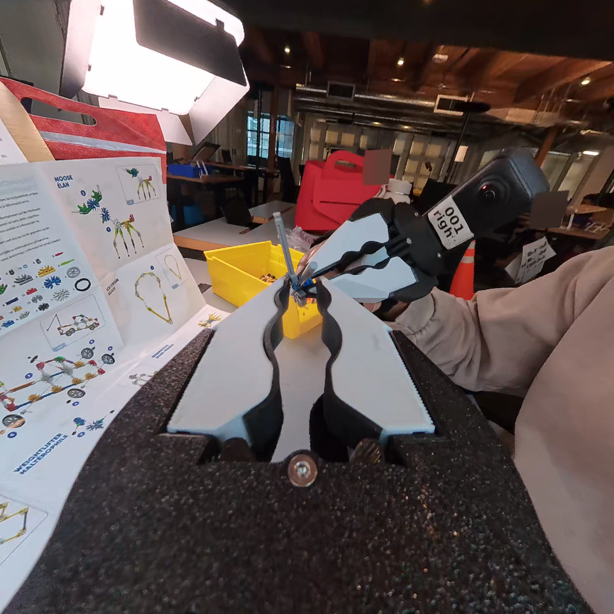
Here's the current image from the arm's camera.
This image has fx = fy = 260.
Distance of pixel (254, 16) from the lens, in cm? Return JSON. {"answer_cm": 300.9}
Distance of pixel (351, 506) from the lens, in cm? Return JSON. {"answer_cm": 4.7}
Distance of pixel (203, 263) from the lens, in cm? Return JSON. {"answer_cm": 79.6}
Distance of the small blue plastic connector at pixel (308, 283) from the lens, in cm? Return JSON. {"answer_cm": 15.8}
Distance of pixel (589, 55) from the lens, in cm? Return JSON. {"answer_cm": 275.2}
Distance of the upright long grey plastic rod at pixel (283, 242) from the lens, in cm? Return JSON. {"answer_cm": 15.0}
